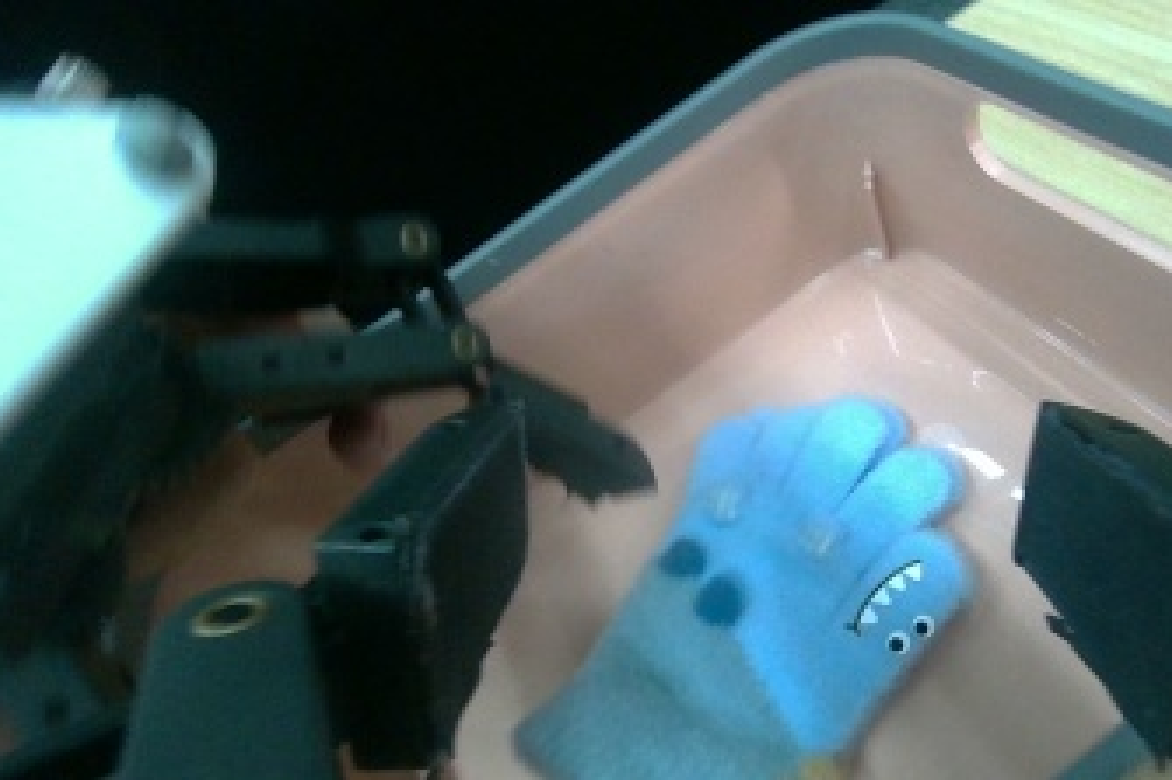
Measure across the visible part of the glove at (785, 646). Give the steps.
Physical span: about 6.8 cm
Edge pixels: (663, 552), (874, 715)
Span in pixels = sqrt((874 - 663)^2 + (715 - 552)^2) = 267 px
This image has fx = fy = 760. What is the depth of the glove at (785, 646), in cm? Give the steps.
Distance = focal length * physical span / span in pixels = 760 * 6.8 / 267 = 19.4 cm
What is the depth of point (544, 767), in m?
0.18
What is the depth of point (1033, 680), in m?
0.18
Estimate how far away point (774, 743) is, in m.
0.17
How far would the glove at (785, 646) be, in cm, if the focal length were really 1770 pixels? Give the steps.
Distance = focal length * physical span / span in pixels = 1770 * 6.8 / 267 = 45.1 cm
